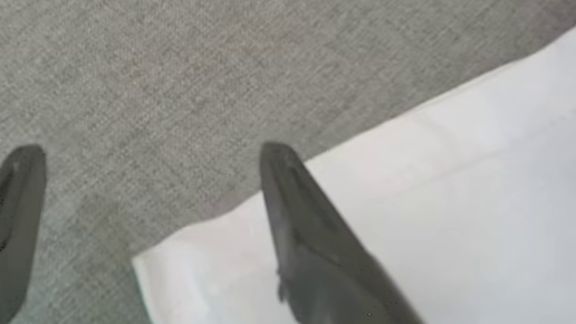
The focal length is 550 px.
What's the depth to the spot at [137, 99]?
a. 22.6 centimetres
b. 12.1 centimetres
b
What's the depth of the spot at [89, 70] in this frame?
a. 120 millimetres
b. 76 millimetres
a
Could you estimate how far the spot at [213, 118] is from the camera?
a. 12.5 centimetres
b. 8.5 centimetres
a
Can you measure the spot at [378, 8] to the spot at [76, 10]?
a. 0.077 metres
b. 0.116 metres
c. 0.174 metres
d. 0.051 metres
a
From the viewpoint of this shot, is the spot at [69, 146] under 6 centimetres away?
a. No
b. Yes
a
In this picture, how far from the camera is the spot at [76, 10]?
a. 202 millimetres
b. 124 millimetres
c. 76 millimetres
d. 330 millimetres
b
